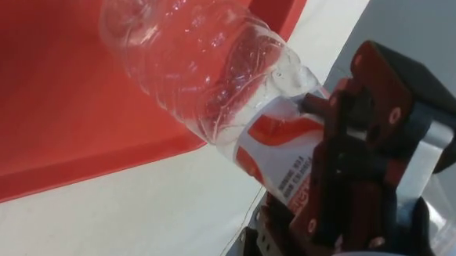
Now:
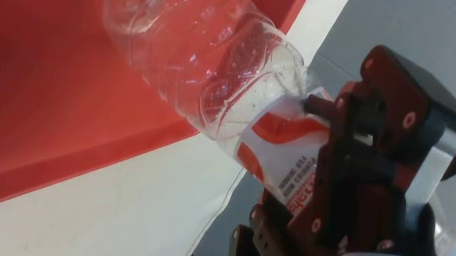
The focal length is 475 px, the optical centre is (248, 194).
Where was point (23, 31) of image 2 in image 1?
[6, 33]
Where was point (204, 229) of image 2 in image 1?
[226, 249]
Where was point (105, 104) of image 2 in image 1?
[101, 111]
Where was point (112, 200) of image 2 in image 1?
[120, 212]
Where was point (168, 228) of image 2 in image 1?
[185, 245]
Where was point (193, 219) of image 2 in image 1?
[212, 237]
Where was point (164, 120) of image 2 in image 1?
[168, 130]
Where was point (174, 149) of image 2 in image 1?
[182, 161]
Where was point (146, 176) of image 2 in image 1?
[154, 188]
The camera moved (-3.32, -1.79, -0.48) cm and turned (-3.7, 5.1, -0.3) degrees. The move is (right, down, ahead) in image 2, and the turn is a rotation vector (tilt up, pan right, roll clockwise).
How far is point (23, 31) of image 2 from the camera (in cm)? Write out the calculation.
Same point in image 1: (6, 33)
Lens distortion: small
With the camera's turn undone = (6, 33) rotated by (3.7, -5.1, 0.3) degrees = (-56, -13)
Parallax in x = -56 - 23 = -79 px
Pixels from centre = -56 - 248 = -304 px
Depth = (focal length × move right - pixels from centre × move ahead) / parallax = (475 × (-3.32) - (-304) × (-0.48)) / (-79) = (-1577 - 145.92) / (-79) = -1722.92 / (-79) = 21.8 cm
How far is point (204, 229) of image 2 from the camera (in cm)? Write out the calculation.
Same point in image 1: (226, 249)
Lens distortion: small
With the camera's turn undone = (226, 249) rotated by (3.7, -5.1, 0.3) degrees = (183, 218)
Parallax in x = 183 - 204 = -21 px
Pixels from centre = 183 - 248 = -65 px
Depth = (focal length × move right - pixels from centre × move ahead) / parallax = (475 × (-3.32) - (-65) × (-0.48)) / (-21) = (-1577 - 31.2) / (-21) = -1608.2 / (-21) = 76.6 cm
